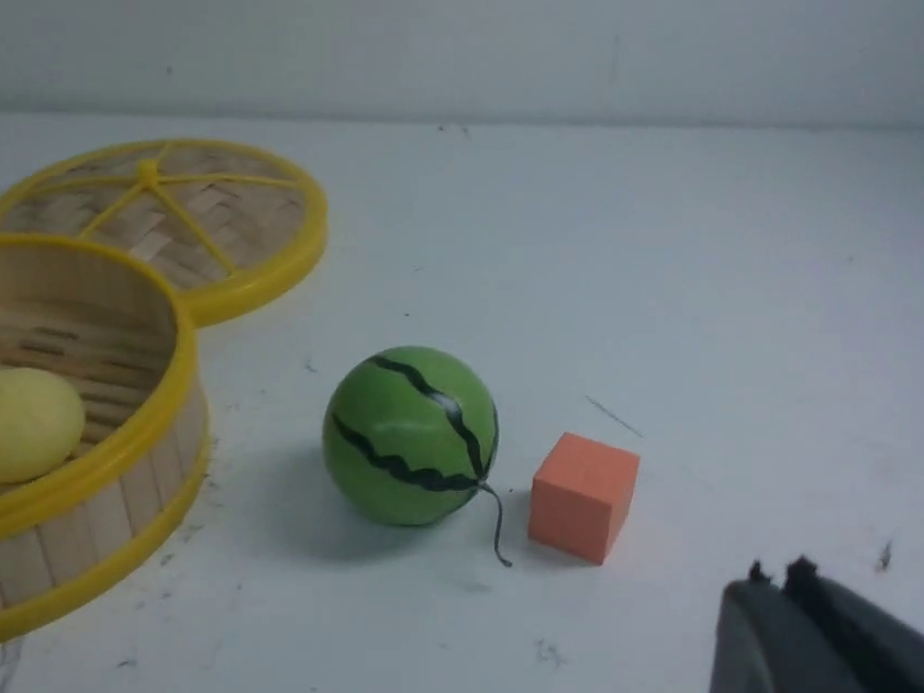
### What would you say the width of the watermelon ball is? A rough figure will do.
Probably around 7 centimetres.

